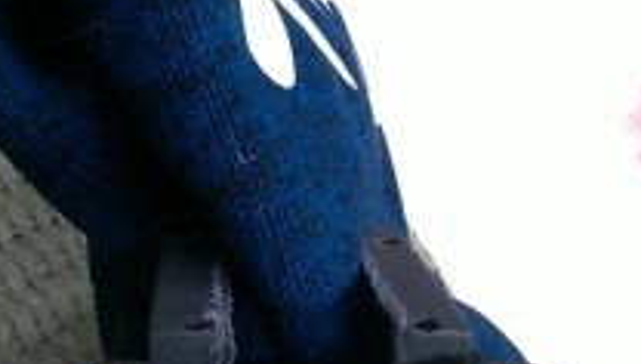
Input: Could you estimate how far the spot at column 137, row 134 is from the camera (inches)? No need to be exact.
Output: 4
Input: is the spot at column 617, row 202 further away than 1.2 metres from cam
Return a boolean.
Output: false
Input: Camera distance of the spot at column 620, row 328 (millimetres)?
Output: 493
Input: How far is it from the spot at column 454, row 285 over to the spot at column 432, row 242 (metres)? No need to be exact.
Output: 0.03
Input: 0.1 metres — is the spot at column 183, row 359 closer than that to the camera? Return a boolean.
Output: true
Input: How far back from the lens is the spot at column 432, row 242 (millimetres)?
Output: 438
